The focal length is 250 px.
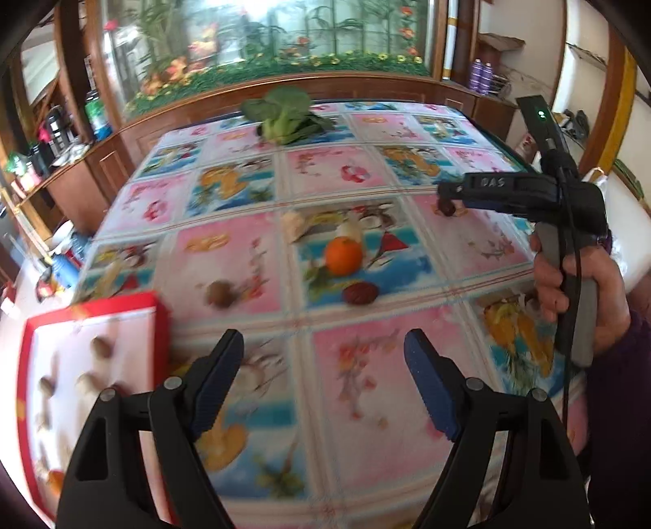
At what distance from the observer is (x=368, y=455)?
130mm

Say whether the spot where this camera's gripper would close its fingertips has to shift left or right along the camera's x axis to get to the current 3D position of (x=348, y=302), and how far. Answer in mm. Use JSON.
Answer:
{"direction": "right", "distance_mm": 21}

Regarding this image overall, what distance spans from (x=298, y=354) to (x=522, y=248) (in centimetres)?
28.7

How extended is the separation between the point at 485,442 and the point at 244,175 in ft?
1.214

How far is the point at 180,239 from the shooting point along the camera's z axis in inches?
10.07

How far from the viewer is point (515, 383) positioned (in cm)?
14.6

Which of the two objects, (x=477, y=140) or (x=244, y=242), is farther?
(x=477, y=140)

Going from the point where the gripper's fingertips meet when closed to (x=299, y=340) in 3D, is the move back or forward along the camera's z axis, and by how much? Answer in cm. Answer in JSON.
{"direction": "forward", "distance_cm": 5.5}

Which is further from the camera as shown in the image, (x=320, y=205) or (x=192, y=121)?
(x=192, y=121)

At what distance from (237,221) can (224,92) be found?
3.441 feet

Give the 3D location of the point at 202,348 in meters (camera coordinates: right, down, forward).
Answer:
(-0.098, 0.066, 0.180)

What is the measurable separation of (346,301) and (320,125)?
313mm

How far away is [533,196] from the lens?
121 mm

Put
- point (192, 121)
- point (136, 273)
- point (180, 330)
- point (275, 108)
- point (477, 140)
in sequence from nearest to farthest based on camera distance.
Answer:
1. point (180, 330)
2. point (136, 273)
3. point (275, 108)
4. point (477, 140)
5. point (192, 121)

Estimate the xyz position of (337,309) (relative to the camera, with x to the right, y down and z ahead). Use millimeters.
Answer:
(11, 33, 201)

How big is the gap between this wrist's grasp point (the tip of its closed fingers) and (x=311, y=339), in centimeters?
6.0

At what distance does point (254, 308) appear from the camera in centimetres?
20.4

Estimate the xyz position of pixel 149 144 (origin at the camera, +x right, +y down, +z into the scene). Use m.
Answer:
(-0.913, -0.652, 0.963)

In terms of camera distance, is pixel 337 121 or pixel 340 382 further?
pixel 337 121

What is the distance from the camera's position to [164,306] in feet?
0.586

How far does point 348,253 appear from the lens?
202 mm

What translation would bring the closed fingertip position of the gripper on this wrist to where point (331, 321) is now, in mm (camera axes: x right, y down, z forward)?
(7, 7, 65)

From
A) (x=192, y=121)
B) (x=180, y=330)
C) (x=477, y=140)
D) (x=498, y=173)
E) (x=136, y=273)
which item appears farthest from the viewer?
(x=192, y=121)

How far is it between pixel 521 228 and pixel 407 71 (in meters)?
1.281

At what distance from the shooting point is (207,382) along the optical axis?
0.073 m

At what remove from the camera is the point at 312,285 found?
0.216 metres

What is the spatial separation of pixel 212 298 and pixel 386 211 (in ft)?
0.660
